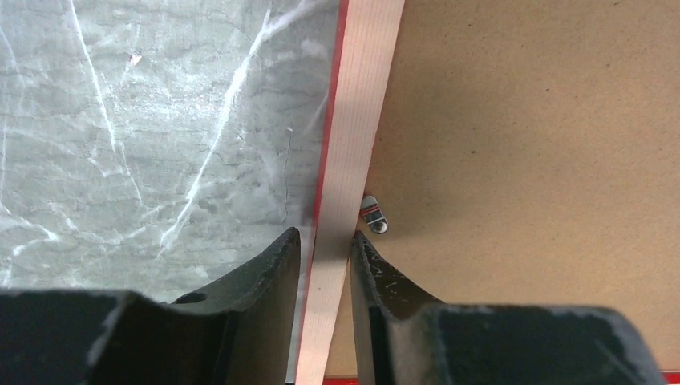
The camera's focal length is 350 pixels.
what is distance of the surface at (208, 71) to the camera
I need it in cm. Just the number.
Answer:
11.8
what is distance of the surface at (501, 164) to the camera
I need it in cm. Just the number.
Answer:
14.0
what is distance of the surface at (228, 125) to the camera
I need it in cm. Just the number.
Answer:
12.9
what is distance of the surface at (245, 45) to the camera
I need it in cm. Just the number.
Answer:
11.4
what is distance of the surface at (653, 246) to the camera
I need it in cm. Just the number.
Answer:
17.4
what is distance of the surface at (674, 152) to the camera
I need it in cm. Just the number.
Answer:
14.3
